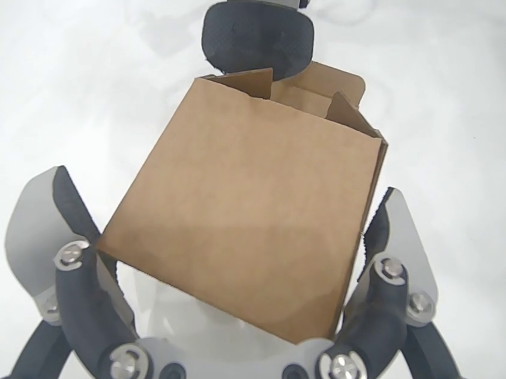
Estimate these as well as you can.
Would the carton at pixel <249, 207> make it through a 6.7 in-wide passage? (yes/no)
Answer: yes
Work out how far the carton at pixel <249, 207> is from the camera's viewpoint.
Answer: I'd estimate 97 mm.
